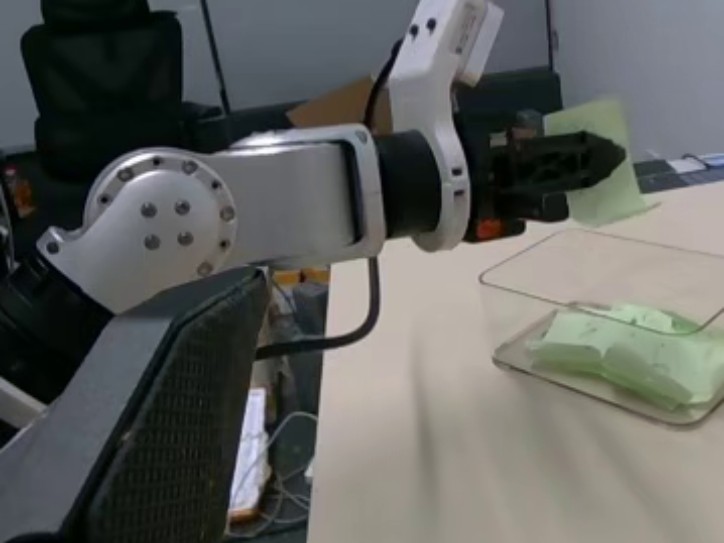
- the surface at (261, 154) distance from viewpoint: 0.31 metres
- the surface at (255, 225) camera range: 0.32 metres
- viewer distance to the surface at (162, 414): 0.07 metres
